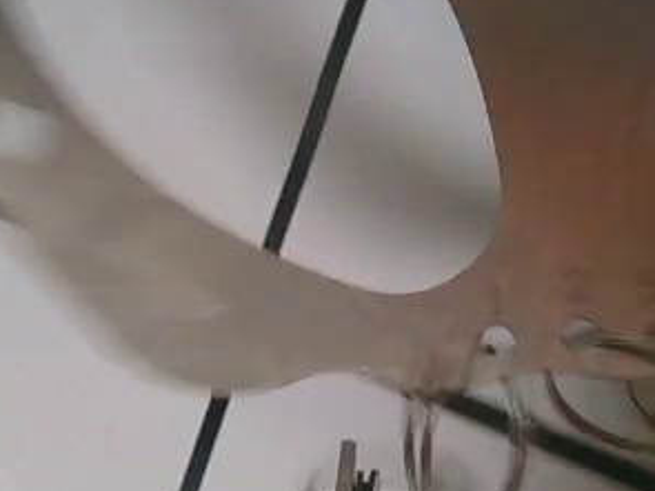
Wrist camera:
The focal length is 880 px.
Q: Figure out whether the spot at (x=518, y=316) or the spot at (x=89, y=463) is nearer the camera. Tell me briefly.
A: The spot at (x=518, y=316) is nearer.
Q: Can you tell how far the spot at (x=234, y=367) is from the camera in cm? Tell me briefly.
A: Around 14.8 centimetres.
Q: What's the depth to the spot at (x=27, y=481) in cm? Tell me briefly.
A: Estimated at 16.8 centimetres.
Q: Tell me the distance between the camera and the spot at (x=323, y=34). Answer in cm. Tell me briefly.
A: I'd say 15.1 centimetres.
